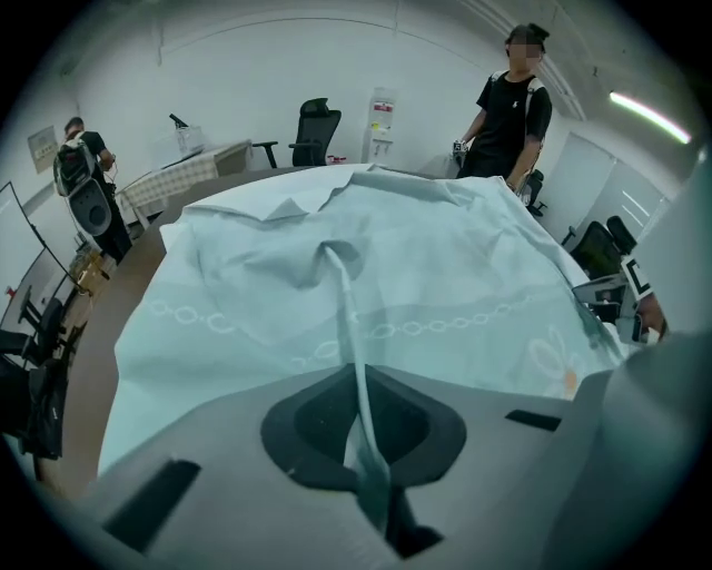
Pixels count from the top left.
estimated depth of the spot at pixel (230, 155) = 1061 mm
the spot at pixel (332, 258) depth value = 141 mm
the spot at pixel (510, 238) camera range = 267 mm
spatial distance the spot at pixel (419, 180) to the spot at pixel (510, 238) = 223 mm
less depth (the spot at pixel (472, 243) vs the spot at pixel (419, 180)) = the spot at pixel (472, 243)
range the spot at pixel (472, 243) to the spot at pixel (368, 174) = 248 mm
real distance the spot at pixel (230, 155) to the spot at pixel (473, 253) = 1870 mm
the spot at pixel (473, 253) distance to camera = 225 mm
